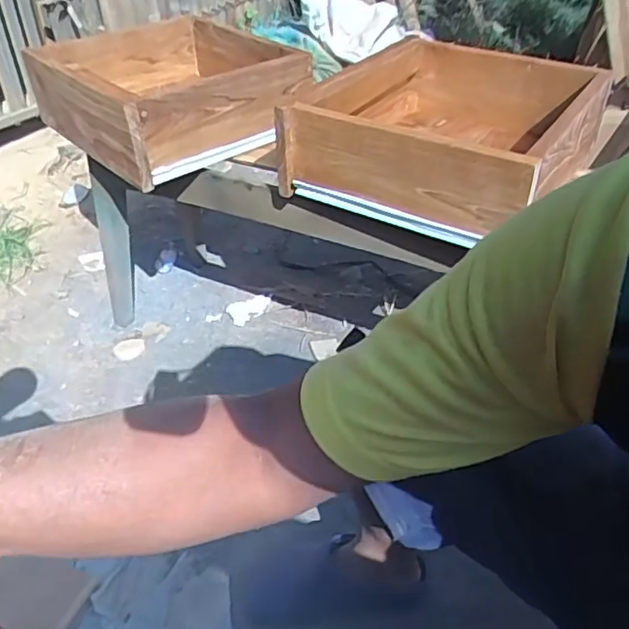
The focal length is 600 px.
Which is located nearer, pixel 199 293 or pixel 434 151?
pixel 434 151

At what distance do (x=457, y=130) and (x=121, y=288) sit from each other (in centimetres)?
78.1

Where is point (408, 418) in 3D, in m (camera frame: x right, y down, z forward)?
(0.049, 0.055, 0.316)

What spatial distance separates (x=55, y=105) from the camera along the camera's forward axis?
3.534 ft

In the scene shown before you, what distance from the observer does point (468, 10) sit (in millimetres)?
2456

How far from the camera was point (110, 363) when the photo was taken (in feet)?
4.204

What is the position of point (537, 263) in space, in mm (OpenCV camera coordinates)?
(100, -23, 267)

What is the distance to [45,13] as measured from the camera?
5.999 feet

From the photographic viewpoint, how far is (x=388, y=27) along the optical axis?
6.733ft

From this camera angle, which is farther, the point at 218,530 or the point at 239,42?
the point at 239,42

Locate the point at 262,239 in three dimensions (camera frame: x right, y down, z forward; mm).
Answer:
(-139, -200, 1593)

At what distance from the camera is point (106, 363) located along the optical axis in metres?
1.281

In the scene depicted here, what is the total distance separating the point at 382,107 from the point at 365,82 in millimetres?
86

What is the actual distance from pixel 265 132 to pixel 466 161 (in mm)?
424

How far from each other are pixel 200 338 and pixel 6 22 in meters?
1.245

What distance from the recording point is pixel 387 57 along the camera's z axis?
955 millimetres

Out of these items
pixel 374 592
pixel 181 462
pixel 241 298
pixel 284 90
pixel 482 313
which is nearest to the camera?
pixel 482 313

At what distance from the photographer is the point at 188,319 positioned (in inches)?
53.95

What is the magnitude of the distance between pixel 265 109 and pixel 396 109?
0.228m

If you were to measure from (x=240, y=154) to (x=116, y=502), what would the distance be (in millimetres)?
769

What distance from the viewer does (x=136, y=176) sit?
37.17 inches

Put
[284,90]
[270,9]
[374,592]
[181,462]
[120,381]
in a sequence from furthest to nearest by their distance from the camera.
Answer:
[270,9], [120,381], [284,90], [374,592], [181,462]

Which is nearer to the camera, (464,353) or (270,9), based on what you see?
(464,353)
